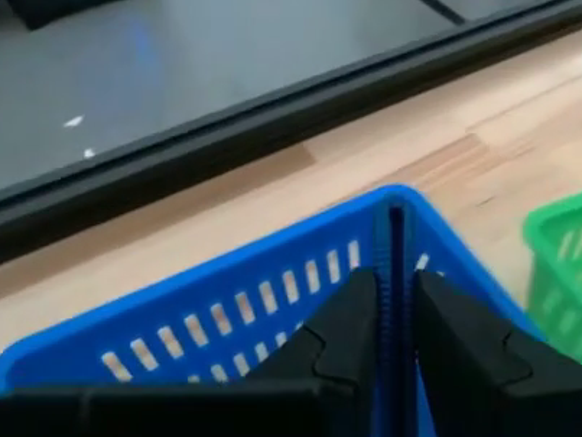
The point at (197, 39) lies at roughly 182.5 centimetres from the camera.
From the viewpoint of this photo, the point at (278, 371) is 6.3 centimetres away.
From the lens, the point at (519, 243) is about 18.3 centimetres away.
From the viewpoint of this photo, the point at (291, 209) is 20.5 centimetres away.
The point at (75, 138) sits 151.7 centimetres from the camera.
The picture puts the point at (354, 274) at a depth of 10.2 centimetres.
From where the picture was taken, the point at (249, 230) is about 19.9 centimetres away.
